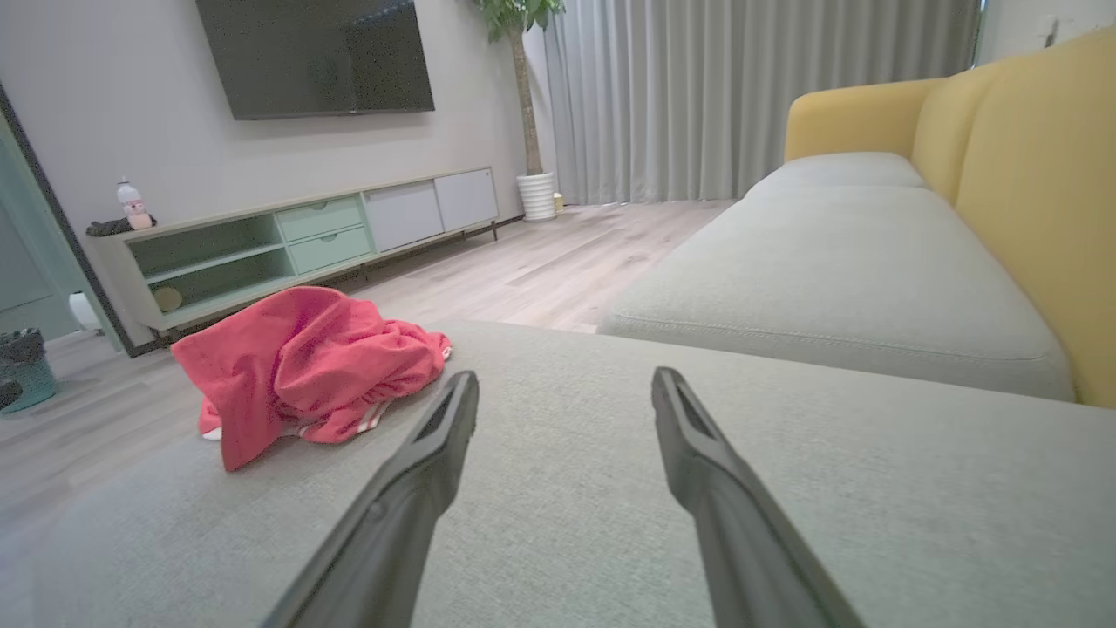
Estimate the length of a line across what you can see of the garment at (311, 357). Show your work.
Actual size ≈ 12.9 cm
Edge pixels: (281, 292), (348, 437)
Apparent size = √((348 − 281)² + (437 − 292)²) = 160 px
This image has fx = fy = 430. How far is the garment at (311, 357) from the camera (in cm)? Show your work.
Depth = focal length × actual size ÷ apparent size = 430 × 12.9 ÷ 160 = 34.7 cm
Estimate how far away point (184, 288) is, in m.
1.768
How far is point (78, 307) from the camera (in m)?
2.065
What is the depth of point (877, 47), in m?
2.637
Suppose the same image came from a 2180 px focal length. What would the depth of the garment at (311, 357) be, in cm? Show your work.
Depth = focal length × actual size ÷ apparent size = 2180 × 12.9 ÷ 160 = 175.8 cm
